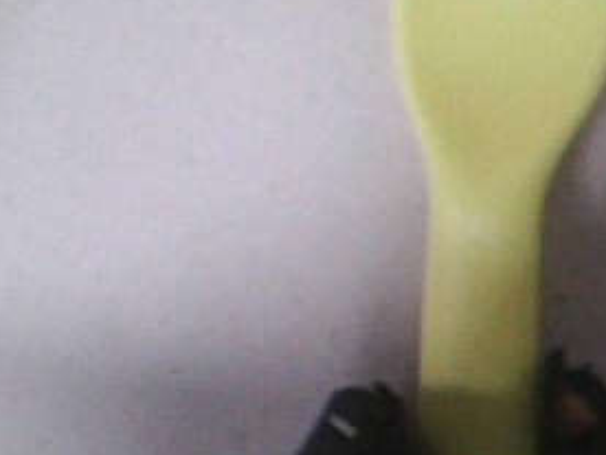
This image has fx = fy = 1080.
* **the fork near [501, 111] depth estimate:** 0.111 m
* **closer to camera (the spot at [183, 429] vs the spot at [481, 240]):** the spot at [481, 240]
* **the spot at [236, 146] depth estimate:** 0.131 m
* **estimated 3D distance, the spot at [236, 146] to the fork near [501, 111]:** 0.035 m
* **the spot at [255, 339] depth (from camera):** 0.135 m
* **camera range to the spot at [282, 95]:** 0.129 m
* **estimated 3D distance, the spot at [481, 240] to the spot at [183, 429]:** 0.049 m
